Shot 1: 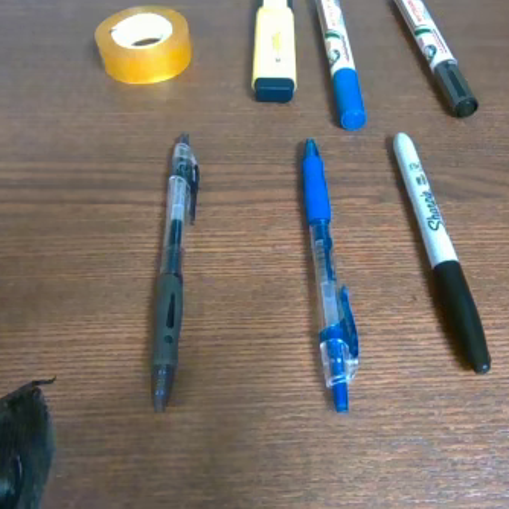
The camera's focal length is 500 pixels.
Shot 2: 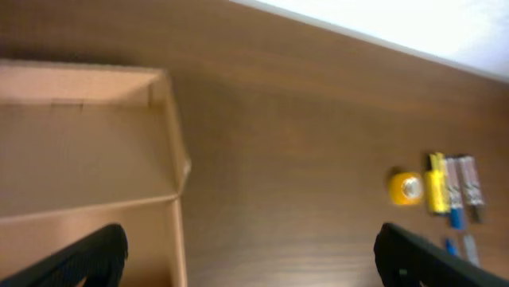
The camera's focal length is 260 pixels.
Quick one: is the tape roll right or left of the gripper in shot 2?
right
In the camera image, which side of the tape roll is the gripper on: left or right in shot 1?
right
